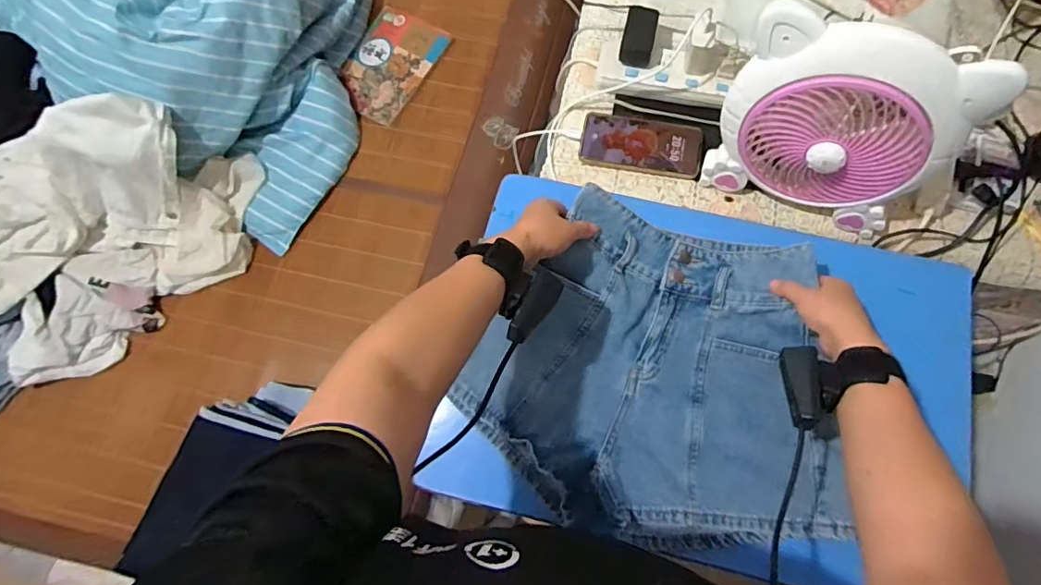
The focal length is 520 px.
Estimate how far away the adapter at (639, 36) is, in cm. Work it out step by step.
Edges: (645, 7), (632, 67)
Real size across the view ≈ 8.5 cm
Size in the image = √((645 − 632)² + (67 − 7)²) = 61 px
Distance = focal length × real size ÷ size in the image = 520 × 8.5 ÷ 61 = 72.5 cm
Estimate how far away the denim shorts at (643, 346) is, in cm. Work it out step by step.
Edges: (492, 442), (832, 442)
Real size across the view ≈ 37.2 cm
Size in the image = 832 − 492 = 340 px
Distance = focal length × real size ÷ size in the image = 520 × 37.2 ÷ 340 = 56.9 cm
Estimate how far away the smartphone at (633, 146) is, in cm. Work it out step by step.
Edges: (581, 136), (703, 154)
Real size across the view ≈ 16.6 cm
Size in the image = √((703 − 581)² + (154 − 136)²) = 123 px
Distance = focal length × real size ÷ size in the image = 520 × 16.6 ÷ 123 = 70.2 cm
